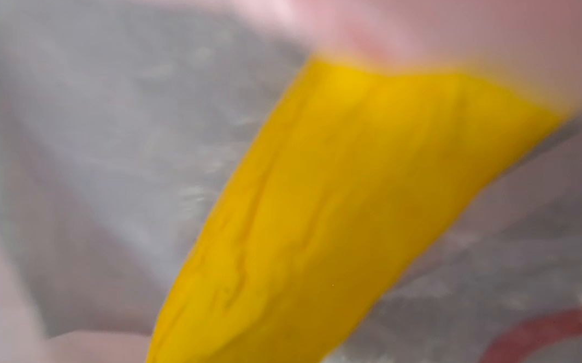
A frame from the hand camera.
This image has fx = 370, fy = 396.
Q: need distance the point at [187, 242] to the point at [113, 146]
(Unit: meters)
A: ~0.04 meters
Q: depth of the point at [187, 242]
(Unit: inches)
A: ~5 inches
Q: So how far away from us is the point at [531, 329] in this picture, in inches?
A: ~4 inches
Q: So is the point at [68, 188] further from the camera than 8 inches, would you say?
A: no
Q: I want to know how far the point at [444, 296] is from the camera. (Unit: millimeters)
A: ~103 millimeters
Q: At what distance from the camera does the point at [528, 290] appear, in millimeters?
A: ~99 millimeters
